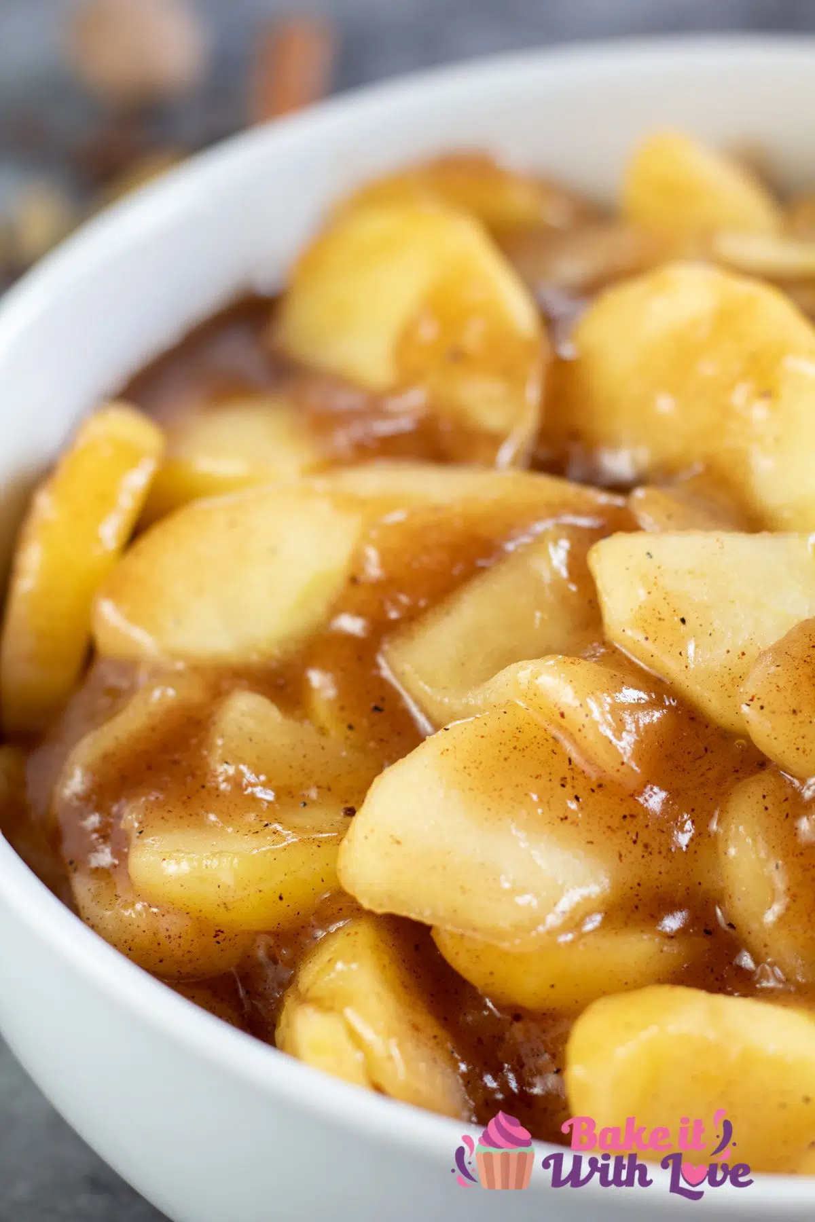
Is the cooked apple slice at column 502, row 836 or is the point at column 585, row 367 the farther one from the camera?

the point at column 585, row 367

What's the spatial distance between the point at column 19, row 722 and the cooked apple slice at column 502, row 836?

4.3 inches

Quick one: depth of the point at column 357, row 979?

11.9 inches

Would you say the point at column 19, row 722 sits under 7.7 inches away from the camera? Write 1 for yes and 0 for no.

0

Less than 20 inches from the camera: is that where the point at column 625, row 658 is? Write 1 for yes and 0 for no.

1

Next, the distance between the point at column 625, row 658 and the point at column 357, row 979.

2.5 inches

